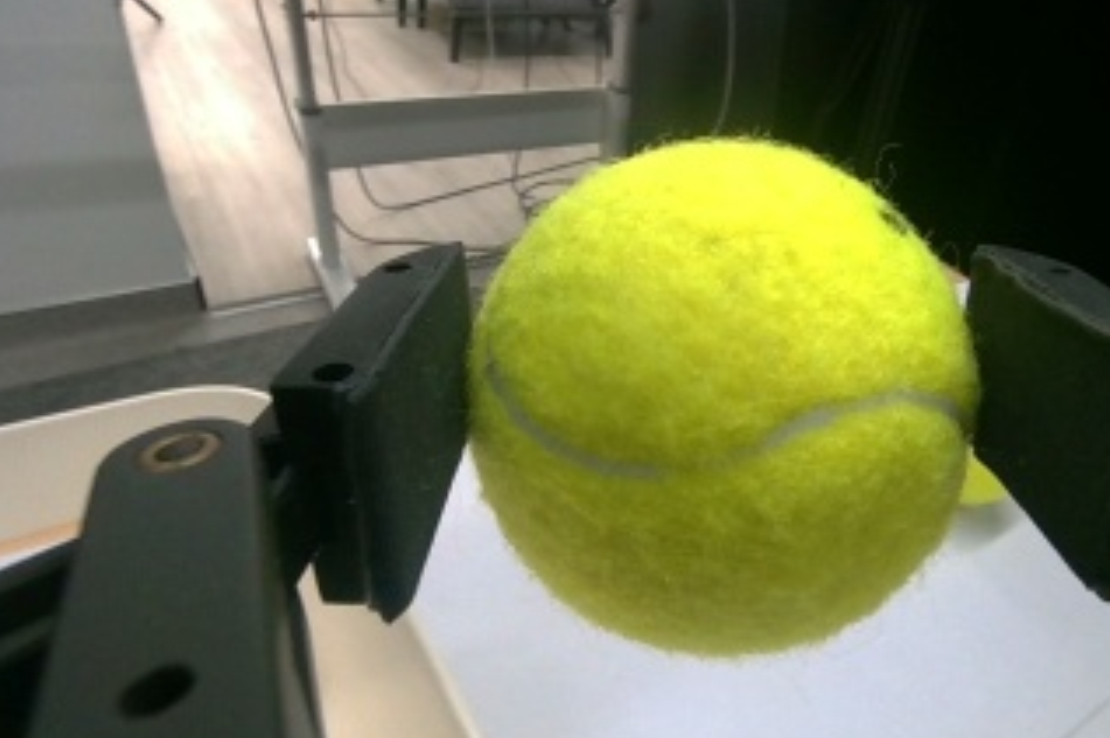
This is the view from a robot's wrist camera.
How much jaw opening does the held tennis ball at 723,386 require? Give it in mm.
67

Depth of the held tennis ball at 723,386 from the viewer? Give it in mm.
85

